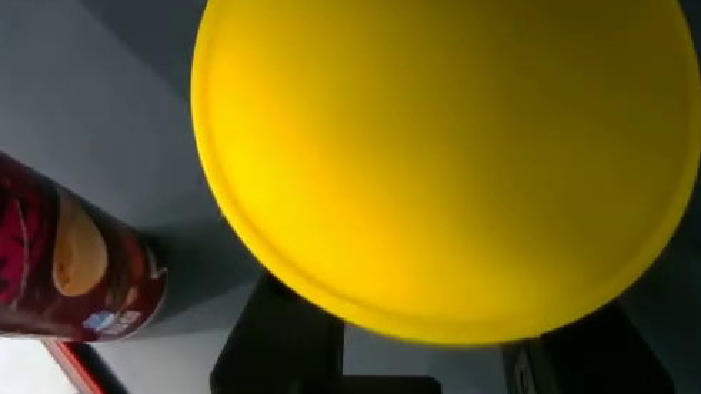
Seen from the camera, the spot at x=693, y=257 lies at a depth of 27.8 centimetres.
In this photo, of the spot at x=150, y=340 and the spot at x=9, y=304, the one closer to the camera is the spot at x=9, y=304.
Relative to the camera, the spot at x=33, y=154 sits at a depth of 31.5 centimetres.
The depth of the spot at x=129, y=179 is 30.7 centimetres.
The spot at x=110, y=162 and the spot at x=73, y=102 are 5.9 centimetres apart.
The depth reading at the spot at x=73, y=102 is 33.0 centimetres.
